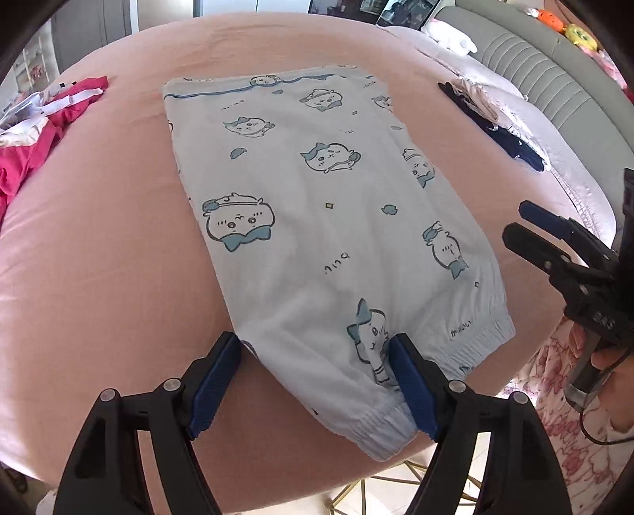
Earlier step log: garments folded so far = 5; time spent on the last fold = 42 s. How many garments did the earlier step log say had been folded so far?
5 garments
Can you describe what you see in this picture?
A white child's garment with blue cartoon prints lies on a pink padded surface in front of black gripper fingers with blue pads, with other clothes around it and another gripper held by a hand on the right.
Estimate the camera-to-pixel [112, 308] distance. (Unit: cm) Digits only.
9.8
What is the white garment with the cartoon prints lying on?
It is lying on a pink padded surface.
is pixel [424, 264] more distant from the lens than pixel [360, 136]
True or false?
False
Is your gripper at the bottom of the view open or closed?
It is open.
